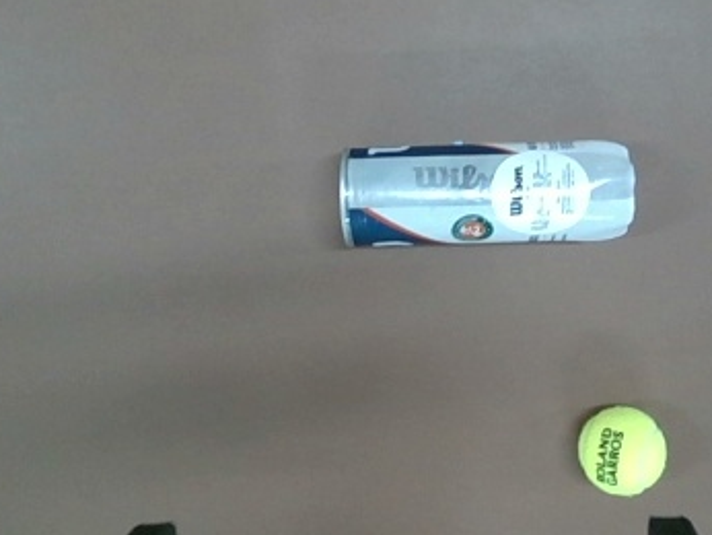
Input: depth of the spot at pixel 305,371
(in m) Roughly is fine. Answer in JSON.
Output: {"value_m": 0.67}
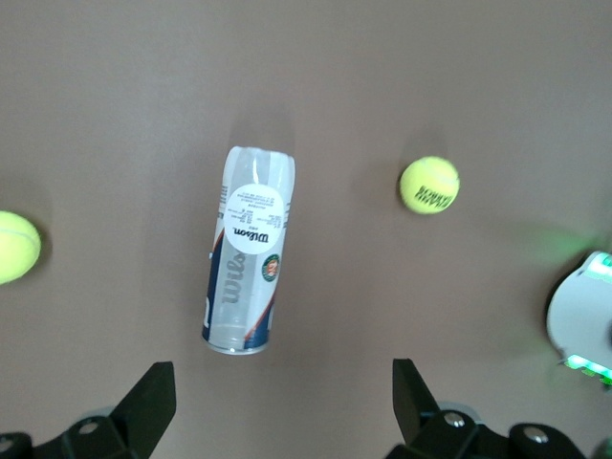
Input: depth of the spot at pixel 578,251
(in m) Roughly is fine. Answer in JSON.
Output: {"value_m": 0.58}
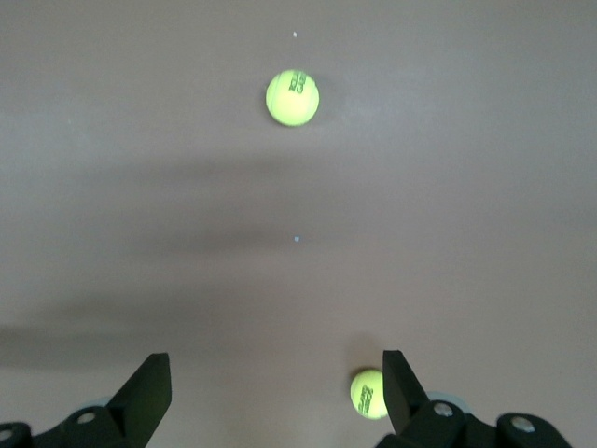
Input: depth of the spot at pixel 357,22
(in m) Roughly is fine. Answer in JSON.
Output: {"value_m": 0.48}
